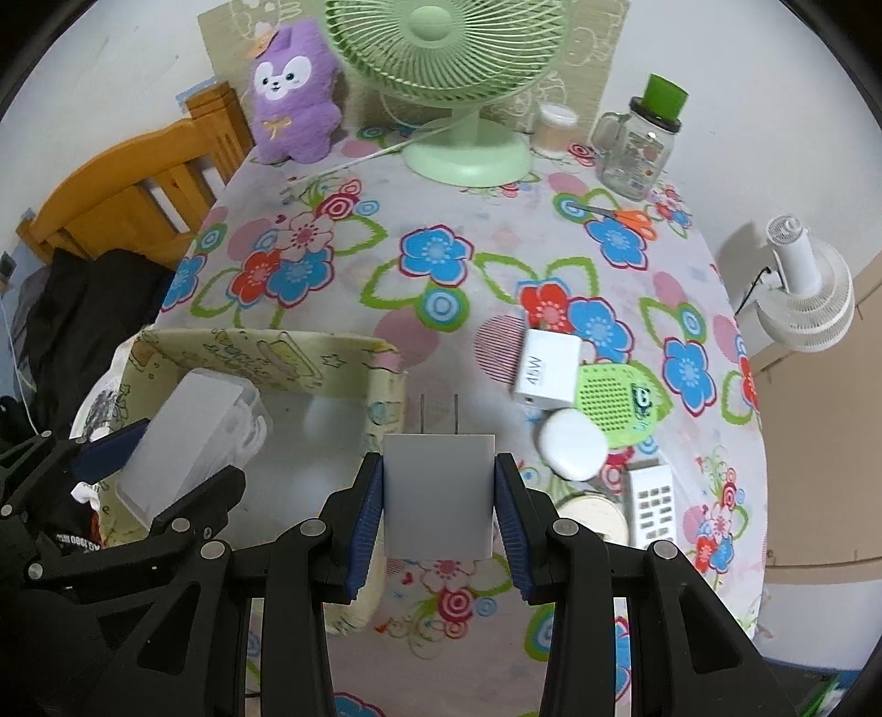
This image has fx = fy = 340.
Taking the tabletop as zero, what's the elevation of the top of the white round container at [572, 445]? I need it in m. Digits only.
0.026
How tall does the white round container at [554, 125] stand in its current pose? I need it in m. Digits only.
0.074
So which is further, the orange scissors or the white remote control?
orange scissors
